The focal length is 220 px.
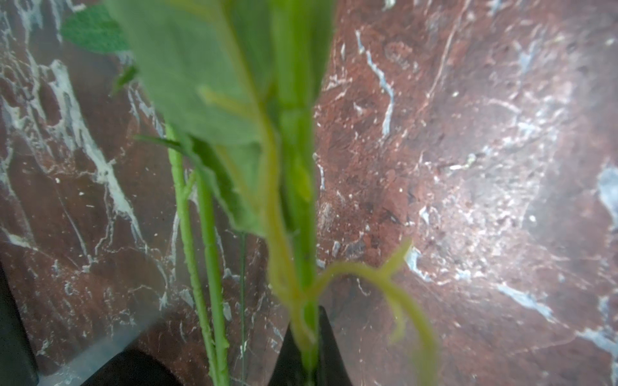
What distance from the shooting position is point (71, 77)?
0.426 feet

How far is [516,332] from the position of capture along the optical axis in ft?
0.289

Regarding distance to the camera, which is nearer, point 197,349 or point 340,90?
point 340,90

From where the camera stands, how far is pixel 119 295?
173mm

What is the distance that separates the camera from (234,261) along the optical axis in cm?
12.6

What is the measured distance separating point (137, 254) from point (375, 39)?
18.8cm

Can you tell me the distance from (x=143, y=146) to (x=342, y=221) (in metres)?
0.121

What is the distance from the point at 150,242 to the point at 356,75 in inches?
6.20

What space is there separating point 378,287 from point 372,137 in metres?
0.065

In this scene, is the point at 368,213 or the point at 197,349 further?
the point at 197,349

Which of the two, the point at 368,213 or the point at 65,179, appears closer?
the point at 368,213

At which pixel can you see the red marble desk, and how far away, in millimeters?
(485, 167), 78 millimeters

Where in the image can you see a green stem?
[300,201]

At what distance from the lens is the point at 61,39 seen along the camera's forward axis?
125 mm

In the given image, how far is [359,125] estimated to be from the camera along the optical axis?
8.7 cm

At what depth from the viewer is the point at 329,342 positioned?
0.072 meters

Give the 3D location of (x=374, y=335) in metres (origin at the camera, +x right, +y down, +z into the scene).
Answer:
(0.033, 0.068, 0.109)

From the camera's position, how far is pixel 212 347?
152mm

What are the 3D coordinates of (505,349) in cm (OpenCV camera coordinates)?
(8.3, 6.2, 9.1)
